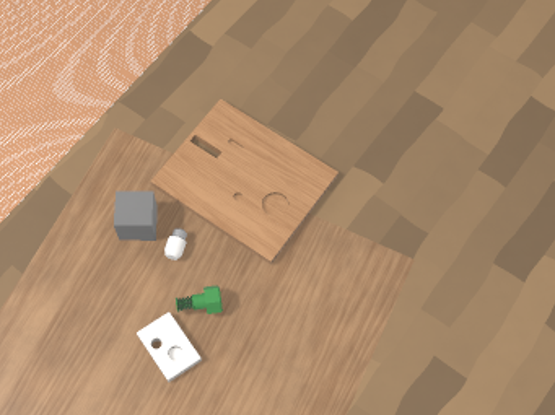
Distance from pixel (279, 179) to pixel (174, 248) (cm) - 16.9 cm
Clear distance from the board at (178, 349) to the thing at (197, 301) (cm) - 0.8 cm
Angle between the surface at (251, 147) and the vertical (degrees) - 89°
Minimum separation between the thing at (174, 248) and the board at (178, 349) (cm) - 7.1 cm
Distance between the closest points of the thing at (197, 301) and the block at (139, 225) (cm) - 8.9 cm
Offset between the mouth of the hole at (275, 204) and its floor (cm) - 0.6 cm
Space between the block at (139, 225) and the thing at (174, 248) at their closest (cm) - 1.8 cm
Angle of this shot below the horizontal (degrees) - 64°
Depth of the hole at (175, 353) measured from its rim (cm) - 0.7 cm
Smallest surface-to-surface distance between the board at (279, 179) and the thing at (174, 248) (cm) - 3.1 cm
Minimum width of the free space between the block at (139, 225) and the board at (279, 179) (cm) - 2.1 cm
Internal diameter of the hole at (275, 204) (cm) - 3.6 cm
